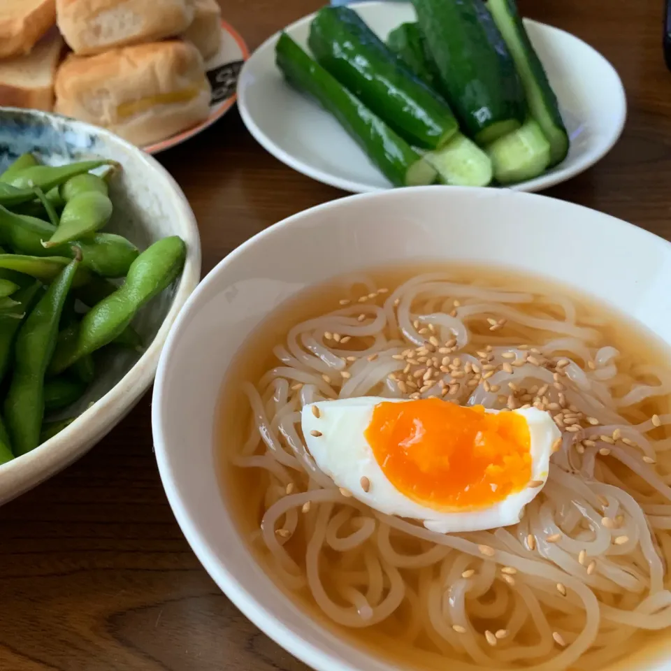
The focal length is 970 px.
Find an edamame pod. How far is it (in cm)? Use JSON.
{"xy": [35, 363], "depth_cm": 26.2}
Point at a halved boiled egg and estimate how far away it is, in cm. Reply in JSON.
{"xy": [433, 457], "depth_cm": 23.6}
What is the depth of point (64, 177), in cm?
29.7
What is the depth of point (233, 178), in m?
0.352
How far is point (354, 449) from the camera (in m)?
0.243
